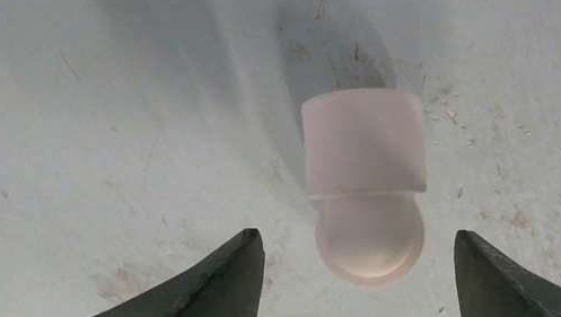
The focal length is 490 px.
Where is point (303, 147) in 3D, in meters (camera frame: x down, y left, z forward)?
(-0.004, -0.009, 0.178)

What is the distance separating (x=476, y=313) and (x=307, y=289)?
0.09 meters

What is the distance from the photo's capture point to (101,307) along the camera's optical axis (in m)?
0.22

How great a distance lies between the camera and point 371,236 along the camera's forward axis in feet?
0.44

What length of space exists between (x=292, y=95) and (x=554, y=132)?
0.304 feet

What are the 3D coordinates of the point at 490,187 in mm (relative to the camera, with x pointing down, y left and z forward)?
(11, -77, 167)

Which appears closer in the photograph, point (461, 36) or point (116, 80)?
point (461, 36)

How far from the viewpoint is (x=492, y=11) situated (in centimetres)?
15.0

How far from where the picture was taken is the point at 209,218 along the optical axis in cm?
19.6

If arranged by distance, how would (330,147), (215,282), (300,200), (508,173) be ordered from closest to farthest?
1. (215,282)
2. (330,147)
3. (508,173)
4. (300,200)

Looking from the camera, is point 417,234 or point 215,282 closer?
point 215,282

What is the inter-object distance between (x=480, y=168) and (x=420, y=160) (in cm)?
4.2

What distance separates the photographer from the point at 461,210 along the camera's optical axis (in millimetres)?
173

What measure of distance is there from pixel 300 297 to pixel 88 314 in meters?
0.10

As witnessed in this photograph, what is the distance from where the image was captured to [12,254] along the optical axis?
0.22 metres

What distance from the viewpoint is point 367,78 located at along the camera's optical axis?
0.17 metres

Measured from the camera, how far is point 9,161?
0.21m

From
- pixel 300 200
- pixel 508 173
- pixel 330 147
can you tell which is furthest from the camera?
pixel 300 200

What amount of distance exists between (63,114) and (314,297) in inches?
4.64

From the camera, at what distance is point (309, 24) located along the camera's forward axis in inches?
6.47

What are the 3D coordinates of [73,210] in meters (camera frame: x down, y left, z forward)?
(0.021, 0.081, 0.208)

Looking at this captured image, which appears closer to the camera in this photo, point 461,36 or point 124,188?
point 461,36

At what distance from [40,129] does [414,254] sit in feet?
0.48
